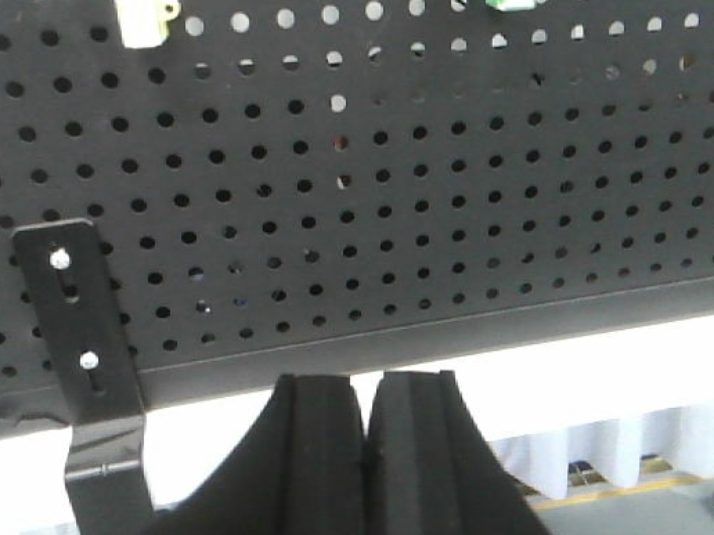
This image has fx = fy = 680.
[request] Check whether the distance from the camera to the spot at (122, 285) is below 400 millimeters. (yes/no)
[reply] yes
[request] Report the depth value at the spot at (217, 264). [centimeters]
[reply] 28.0 centimeters
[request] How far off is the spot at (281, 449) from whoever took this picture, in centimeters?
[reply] 8.8 centimeters
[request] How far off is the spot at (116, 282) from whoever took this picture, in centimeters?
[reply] 28.2 centimeters
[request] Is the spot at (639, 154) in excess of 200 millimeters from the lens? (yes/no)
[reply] yes
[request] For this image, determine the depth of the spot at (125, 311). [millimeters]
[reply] 282 millimeters
